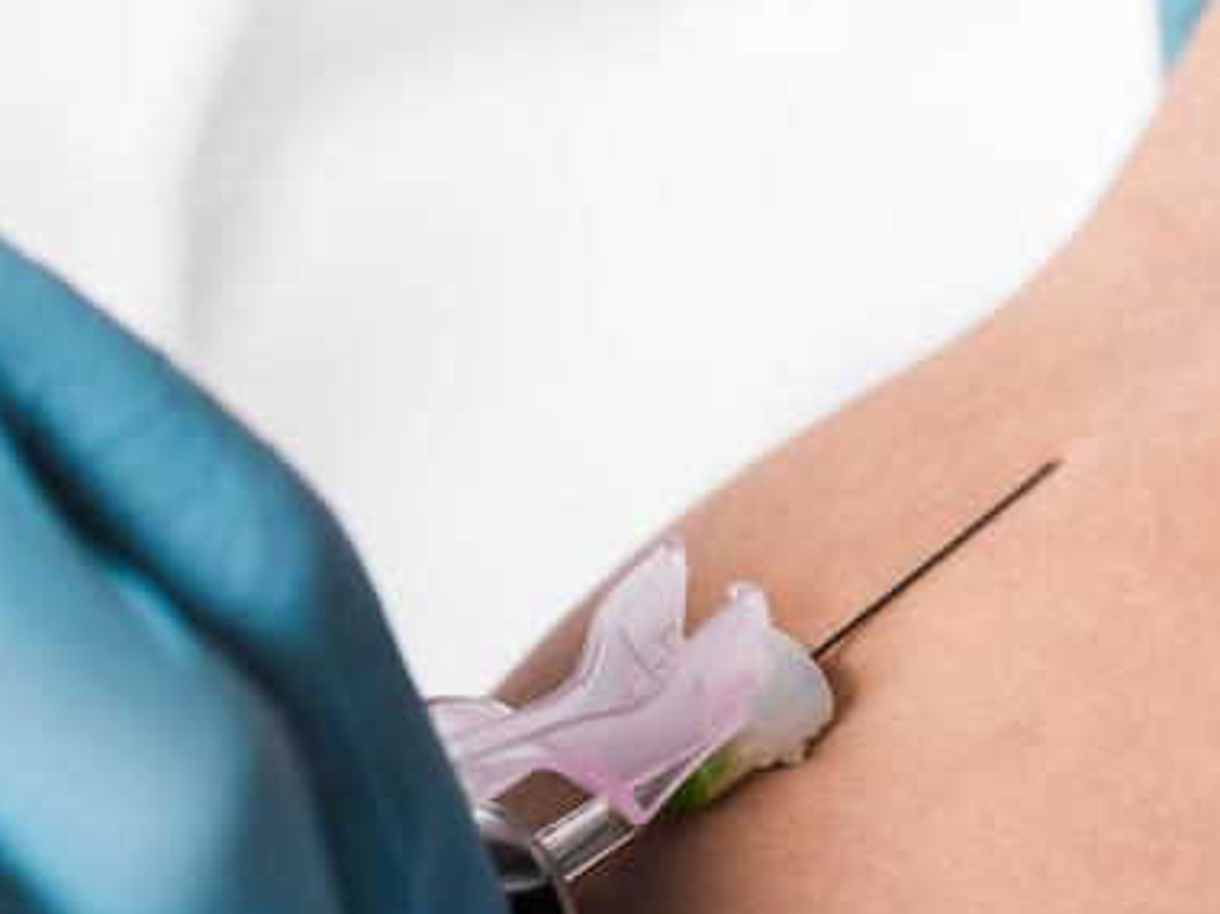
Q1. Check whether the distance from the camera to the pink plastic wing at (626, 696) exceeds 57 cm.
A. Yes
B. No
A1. B.

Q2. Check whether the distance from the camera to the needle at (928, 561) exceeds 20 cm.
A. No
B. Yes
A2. B.

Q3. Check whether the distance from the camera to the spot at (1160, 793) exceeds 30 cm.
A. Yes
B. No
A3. B.

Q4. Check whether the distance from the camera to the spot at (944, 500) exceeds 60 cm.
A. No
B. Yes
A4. A.

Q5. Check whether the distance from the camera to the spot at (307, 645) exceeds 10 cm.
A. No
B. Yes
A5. B.

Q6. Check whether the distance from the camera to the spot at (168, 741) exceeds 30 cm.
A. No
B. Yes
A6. A.

